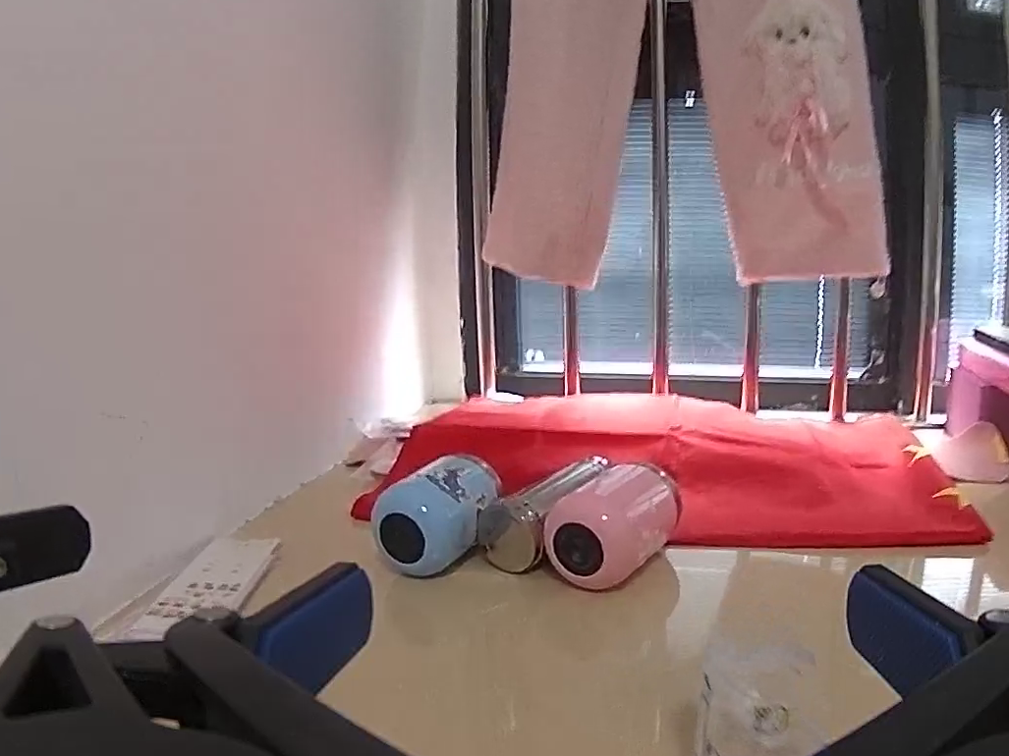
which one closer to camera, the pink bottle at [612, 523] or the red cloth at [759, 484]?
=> the pink bottle
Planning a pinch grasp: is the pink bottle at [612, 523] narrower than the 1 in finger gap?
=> nope
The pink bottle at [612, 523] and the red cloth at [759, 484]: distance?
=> 10.5 in
